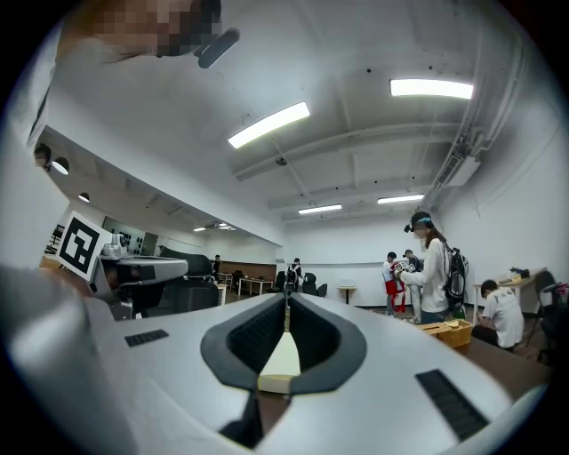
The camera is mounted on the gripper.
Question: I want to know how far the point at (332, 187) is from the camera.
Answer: 3.46 m.

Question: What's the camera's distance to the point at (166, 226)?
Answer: 4.80 m.

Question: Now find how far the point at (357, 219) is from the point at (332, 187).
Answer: 1.55 m.

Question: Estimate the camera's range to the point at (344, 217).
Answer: 4.32 m.

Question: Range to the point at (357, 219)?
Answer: 4.13 m.

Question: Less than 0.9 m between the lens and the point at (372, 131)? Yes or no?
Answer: No.

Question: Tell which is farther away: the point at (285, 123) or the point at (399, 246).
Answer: The point at (399, 246).

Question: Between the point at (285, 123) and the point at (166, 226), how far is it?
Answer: 6.45 m.

